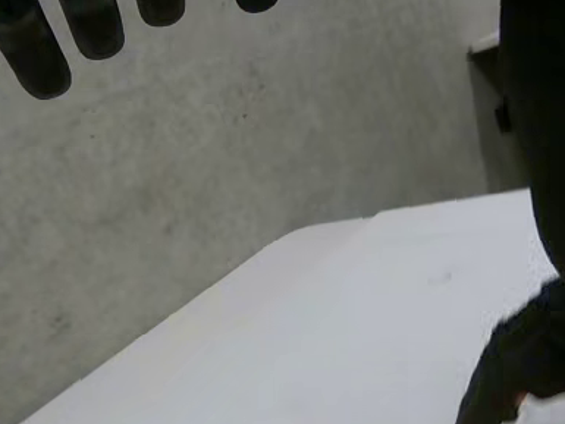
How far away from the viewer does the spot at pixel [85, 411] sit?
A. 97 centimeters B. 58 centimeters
B
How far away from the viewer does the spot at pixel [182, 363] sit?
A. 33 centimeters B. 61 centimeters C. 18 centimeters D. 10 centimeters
B
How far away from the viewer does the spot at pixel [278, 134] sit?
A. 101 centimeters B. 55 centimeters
A
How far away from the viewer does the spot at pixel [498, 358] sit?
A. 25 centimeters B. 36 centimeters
A
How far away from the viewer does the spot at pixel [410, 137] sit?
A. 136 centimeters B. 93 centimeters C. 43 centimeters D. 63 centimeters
A
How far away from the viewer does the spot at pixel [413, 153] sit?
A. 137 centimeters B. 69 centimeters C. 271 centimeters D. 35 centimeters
A
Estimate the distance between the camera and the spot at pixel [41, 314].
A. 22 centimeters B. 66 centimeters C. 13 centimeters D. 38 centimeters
B
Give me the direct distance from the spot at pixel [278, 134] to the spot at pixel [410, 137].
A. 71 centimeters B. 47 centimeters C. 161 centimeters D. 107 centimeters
B
